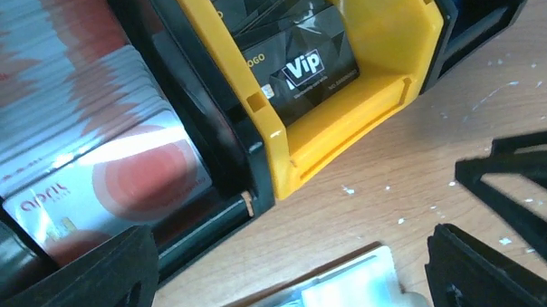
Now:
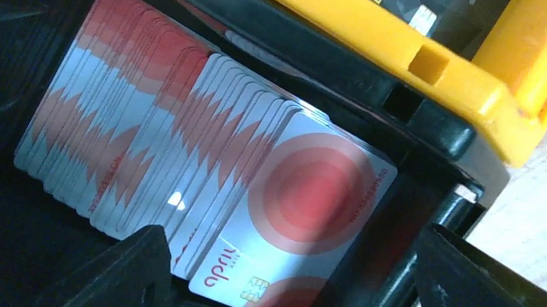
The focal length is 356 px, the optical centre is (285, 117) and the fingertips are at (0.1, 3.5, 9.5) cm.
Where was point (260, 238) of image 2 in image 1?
[90, 187]
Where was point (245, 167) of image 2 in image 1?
[110, 130]
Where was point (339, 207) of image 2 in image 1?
[160, 190]
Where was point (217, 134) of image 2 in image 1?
[102, 97]
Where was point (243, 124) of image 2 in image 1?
[125, 99]
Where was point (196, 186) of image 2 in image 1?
[61, 127]
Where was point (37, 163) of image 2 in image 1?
out of view
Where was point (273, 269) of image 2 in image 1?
[85, 217]
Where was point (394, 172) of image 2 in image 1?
[209, 183]
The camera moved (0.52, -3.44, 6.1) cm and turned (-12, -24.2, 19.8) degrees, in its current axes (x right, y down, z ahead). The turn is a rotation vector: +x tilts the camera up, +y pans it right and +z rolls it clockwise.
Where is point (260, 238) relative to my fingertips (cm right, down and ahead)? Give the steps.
In image 1: (90, 187)
Lens distortion: small
With the camera's turn undone = (90, 187) rotated by (12, 24.2, -19.8) degrees = (275, 138)
Disparity in y = 138 - 238 = -100 px
Pixels from centre = 138 - 117 = 21 px
Depth = (focal length * move down - pixels from centre * move ahead) / disparity = (356 * (-3.44) - 21 * 6.1) / (-100) = (-1224.64 - 128.1) / (-100) = -1352.74 / (-100) = 13.5 cm
Right of the camera = (x - centre x) * depth / focal length = (260 - 285) * 13.5 / 356 = -0.9 cm
Down from the camera = (y - centre y) * depth / focal length = (238 - 117) * 13.5 / 356 = 4.6 cm
Offset = (right, down, depth) - fingertips = (-0.9, 4.6, 13.5) - (0.1, 3.5, 9.5) = (-1.0, 1.1, 4.0) cm
Would the fingertips close on that exact spot? no
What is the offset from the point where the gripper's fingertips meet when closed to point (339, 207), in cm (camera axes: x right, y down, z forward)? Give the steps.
In image 1: (160, 190)
Lens distortion: small
With the camera's turn undone = (160, 190) rotated by (12, 24.2, -19.8) degrees = (331, 124)
Disparity in y = 124 - 207 = -83 px
Pixels from centre = 124 - 117 = 7 px
Depth = (focal length * move down - pixels from centre * move ahead) / disparity = (356 * (-3.44) - 7 * 6.1) / (-83) = (-1224.64 - 42.7) / (-83) = -1267.34 / (-83) = 15.3 cm
Right of the camera = (x - centre x) * depth / focal length = (339 - 285) * 15.3 / 356 = 2.3 cm
Down from the camera = (y - centre y) * depth / focal length = (207 - 117) * 15.3 / 356 = 3.9 cm
Offset = (right, down, depth) - fingertips = (2.3, 3.9, 15.3) - (0.1, 3.5, 9.5) = (2.2, 0.4, 5.8) cm
Would the fingertips close on that exact spot? no
